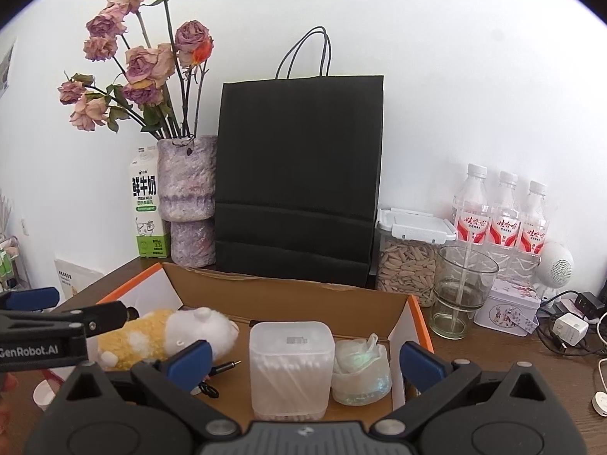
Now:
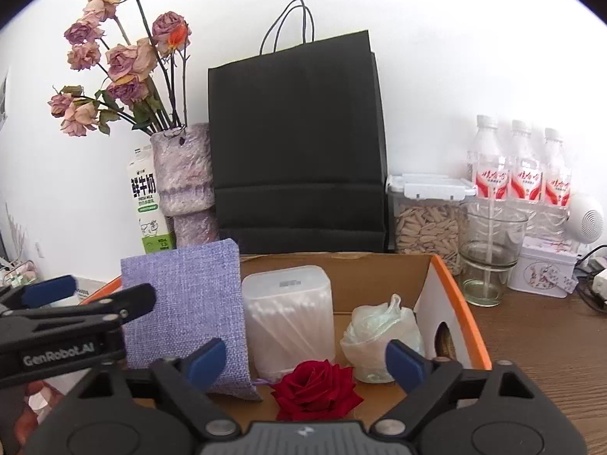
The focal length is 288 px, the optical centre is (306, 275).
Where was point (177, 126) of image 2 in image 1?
[186, 136]
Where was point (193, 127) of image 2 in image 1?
[201, 139]
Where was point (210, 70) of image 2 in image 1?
[225, 84]
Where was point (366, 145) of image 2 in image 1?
[364, 185]
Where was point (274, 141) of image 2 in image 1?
[278, 167]
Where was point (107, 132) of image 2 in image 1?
[115, 129]
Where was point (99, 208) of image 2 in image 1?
[92, 196]
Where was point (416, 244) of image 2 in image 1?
[395, 277]
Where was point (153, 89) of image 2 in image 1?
[167, 96]
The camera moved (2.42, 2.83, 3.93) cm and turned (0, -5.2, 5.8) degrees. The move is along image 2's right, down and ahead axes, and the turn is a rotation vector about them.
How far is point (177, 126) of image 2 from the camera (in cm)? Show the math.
Match in image 1: (186, 136)
Lens distortion: too large to triangulate
Estimated depth ≈ 38.2 cm
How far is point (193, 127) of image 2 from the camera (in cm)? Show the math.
Match in image 1: (201, 139)
Lens distortion: too large to triangulate
Estimated depth ≈ 38.9 cm
